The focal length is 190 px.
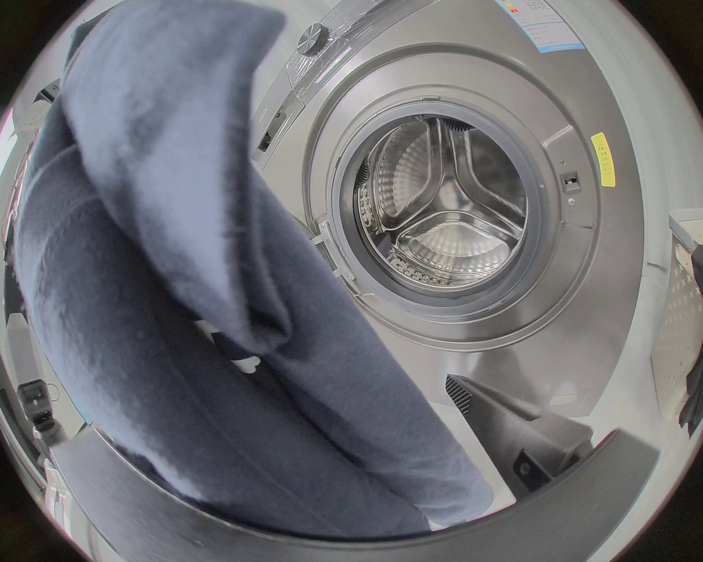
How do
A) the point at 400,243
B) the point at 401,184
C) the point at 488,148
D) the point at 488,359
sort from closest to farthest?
1. the point at 488,359
2. the point at 488,148
3. the point at 401,184
4. the point at 400,243

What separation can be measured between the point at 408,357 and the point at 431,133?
54.6cm

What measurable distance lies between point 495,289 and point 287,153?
42.3cm

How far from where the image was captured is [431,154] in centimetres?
40.7

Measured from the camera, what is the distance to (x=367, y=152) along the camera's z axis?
261 millimetres

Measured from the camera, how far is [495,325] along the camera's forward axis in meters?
0.242

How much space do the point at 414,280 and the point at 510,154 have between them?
28.5 centimetres

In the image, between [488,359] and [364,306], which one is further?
[364,306]

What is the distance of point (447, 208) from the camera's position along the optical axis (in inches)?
18.30

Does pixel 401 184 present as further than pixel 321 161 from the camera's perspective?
Yes

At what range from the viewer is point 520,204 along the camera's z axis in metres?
0.347

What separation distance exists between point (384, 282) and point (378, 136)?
249mm

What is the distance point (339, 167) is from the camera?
0.273 m

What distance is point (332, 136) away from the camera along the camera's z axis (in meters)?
0.257

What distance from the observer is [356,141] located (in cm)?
23.5

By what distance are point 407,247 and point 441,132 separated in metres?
0.343

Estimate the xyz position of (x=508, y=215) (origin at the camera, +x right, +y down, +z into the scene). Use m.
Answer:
(0.385, -0.161, 0.375)

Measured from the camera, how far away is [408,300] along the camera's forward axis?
33.4cm

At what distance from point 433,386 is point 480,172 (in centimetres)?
52.3

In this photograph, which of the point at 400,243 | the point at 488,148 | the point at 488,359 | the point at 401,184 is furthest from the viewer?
the point at 400,243

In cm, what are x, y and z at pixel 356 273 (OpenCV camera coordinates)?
(0.9, -1.5, 37.4)

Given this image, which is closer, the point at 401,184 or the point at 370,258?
the point at 370,258

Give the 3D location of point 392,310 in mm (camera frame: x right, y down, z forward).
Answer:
(79, 59, 366)
